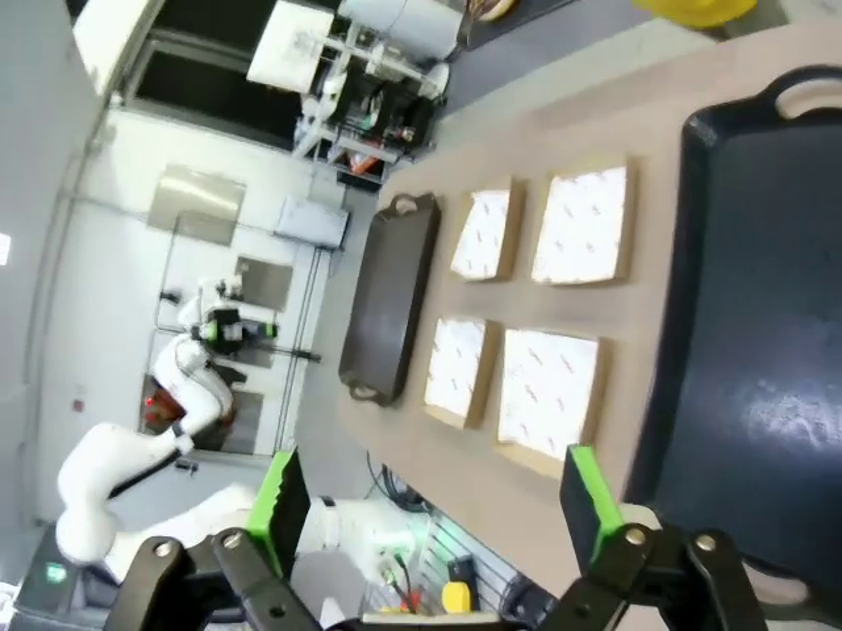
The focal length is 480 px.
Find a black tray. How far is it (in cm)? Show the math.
Pixel: (404, 229)
Endpoints: (366, 399), (411, 196)
Span in pixels = sqrt((411 - 366)**2 + (399 - 196)**2) = 208 px
Real span ~ 40.8 cm
Depth = focal length * real span / span in pixels = 480 * 40.8 / 208 = 94.2 cm
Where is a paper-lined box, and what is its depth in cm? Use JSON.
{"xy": [588, 197], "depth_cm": 50.6}
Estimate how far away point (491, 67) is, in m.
2.388
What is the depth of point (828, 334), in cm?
25.5
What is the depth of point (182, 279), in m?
3.617
